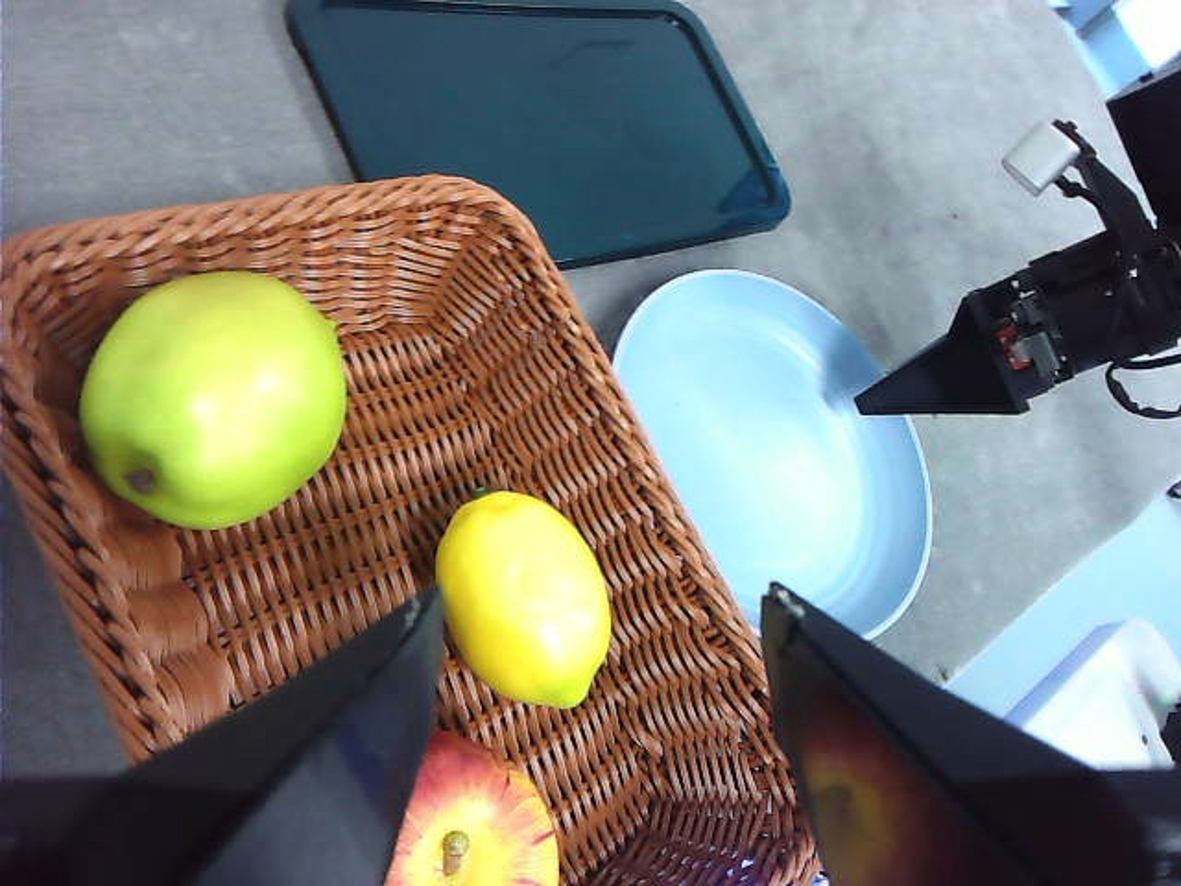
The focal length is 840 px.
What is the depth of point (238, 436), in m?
0.245
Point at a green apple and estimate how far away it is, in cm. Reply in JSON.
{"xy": [213, 397], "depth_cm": 24.1}
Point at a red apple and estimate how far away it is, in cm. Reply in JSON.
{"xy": [469, 813], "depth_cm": 23.4}
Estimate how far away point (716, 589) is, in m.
0.319
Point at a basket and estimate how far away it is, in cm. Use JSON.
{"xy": [609, 462], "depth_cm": 33.3}
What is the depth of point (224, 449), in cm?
24.3
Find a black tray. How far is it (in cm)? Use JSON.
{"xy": [537, 122], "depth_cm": 45.2}
